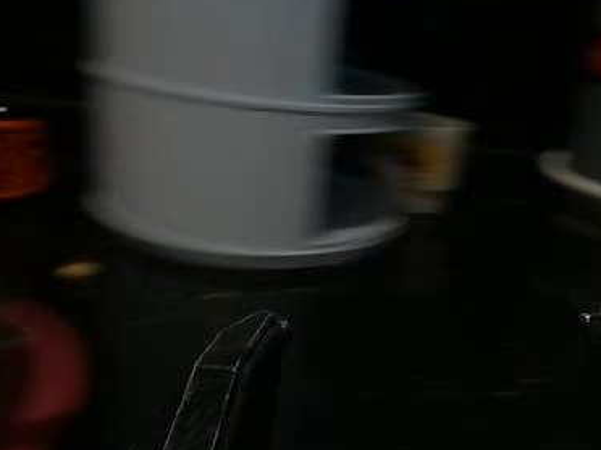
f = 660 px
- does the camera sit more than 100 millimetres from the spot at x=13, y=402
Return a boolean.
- True
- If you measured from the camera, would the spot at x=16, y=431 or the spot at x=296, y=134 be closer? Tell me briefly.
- Should be the spot at x=16, y=431.
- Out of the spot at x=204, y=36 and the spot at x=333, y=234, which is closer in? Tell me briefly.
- Going with the spot at x=204, y=36.
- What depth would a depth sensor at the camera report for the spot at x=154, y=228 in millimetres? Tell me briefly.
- Close to 454 millimetres.
